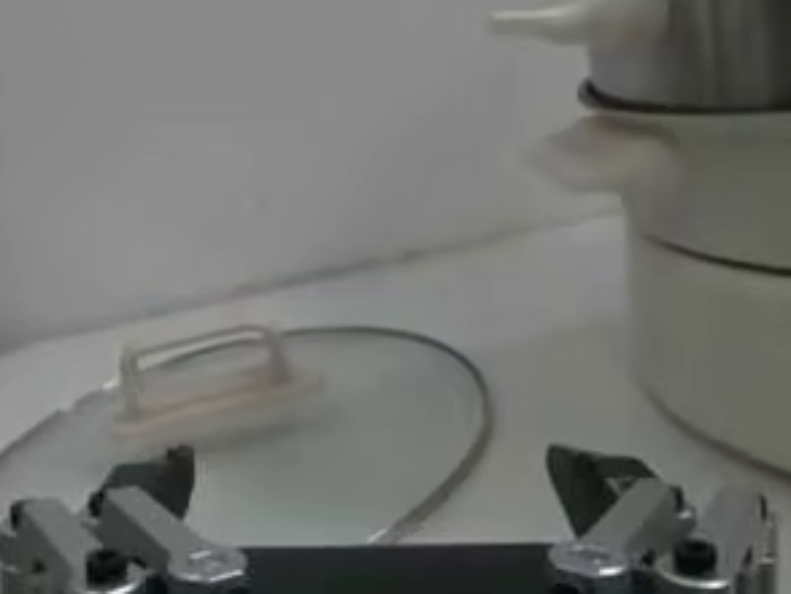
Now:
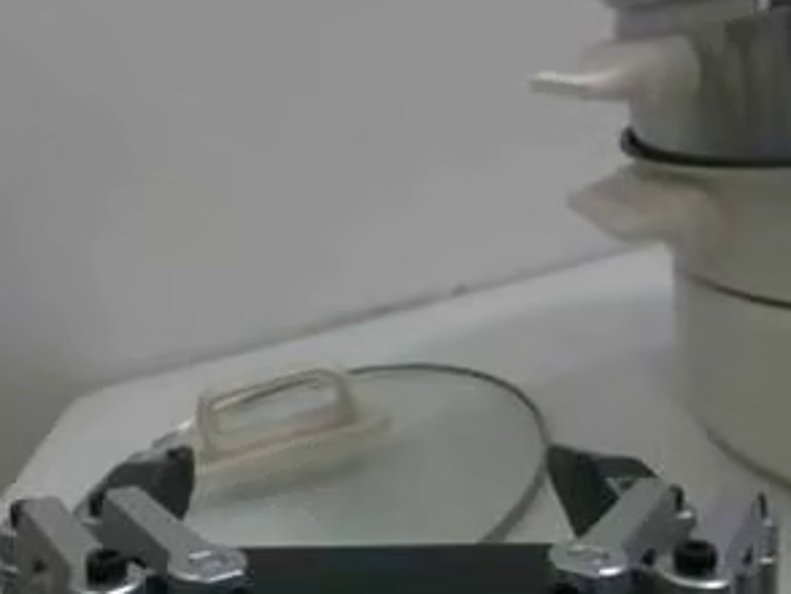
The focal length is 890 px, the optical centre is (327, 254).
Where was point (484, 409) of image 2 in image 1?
[424, 374]
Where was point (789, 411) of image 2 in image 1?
[742, 379]
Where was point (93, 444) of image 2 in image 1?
[11, 403]
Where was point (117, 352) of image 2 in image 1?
[45, 309]
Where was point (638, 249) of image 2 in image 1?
[596, 215]
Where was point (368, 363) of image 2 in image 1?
[305, 324]
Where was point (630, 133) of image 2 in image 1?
[589, 84]
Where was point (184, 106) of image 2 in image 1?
[121, 51]
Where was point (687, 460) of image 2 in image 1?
[632, 430]
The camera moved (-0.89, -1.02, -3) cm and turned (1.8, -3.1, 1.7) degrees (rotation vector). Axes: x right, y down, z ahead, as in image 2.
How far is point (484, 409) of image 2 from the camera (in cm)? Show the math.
In image 1: (424, 374)
Lens distortion: small
Without the rotation = (424, 374) rotated by (-1.8, 3.1, -1.7) degrees = (478, 400)
Shift in y = 400 - 409 = -9 px, too small to triangulate
Depth ≈ 52.5 cm
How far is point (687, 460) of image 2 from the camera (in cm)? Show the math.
In image 1: (632, 430)
Lens distortion: small
Without the rotation = (632, 430) rotated by (-1.8, 3.1, -1.7) degrees = (695, 453)
Shift in x = 695 - 687 = 8 px, too small to triangulate
Depth ≈ 42.3 cm
